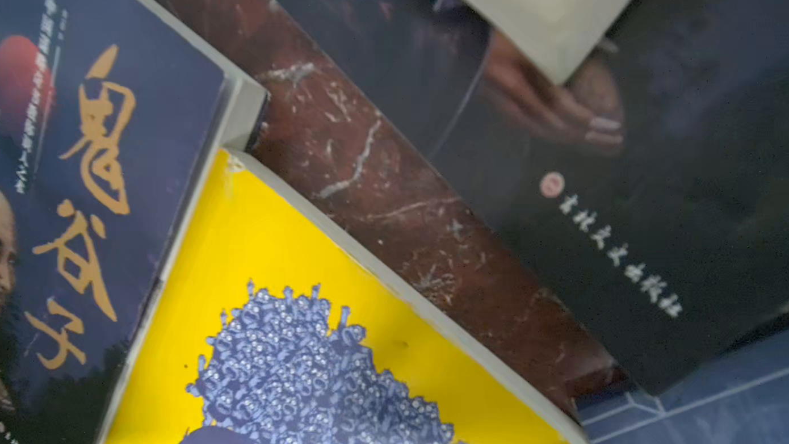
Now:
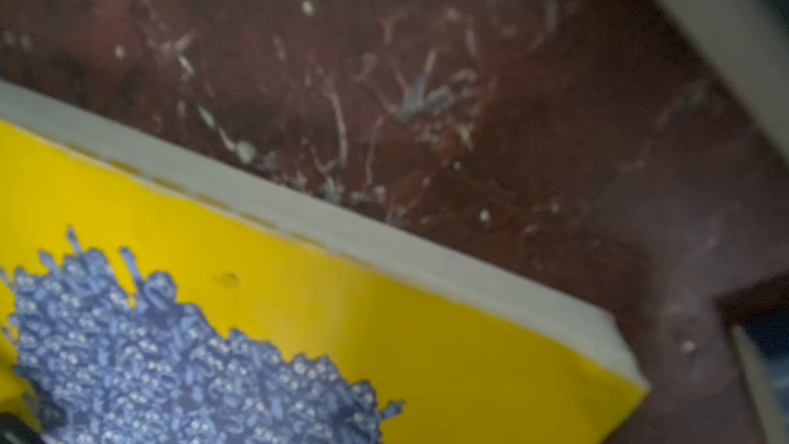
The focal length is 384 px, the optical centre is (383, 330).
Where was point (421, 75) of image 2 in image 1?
[429, 273]
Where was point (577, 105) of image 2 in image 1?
[496, 292]
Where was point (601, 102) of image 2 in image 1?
[506, 292]
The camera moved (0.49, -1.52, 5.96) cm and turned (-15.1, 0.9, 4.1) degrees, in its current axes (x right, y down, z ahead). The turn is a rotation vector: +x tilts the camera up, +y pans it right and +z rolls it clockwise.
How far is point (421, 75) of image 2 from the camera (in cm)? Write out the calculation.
Same point in image 1: (429, 273)
Lens distortion: small, but non-square pixels can throw off triangulation
Depth by eye ≈ 5.5 cm
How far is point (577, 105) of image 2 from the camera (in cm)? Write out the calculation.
Same point in image 1: (496, 292)
Lens distortion: small, but non-square pixels can throw off triangulation
Depth by eye ≈ 5.1 cm
